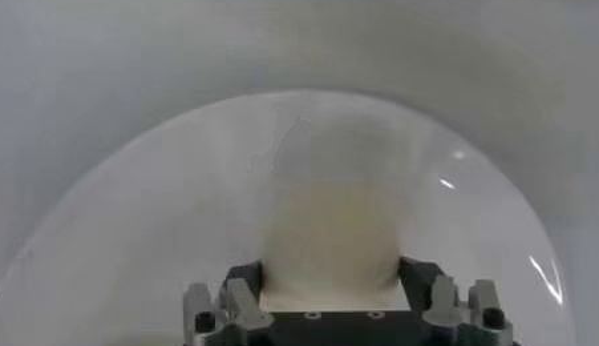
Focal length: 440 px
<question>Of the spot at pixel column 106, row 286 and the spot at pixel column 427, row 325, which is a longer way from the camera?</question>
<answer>the spot at pixel column 106, row 286</answer>
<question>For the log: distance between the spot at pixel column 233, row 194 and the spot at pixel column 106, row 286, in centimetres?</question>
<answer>approximately 7.5 cm</answer>
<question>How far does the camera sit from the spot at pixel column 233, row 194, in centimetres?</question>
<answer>approximately 22.3 cm</answer>
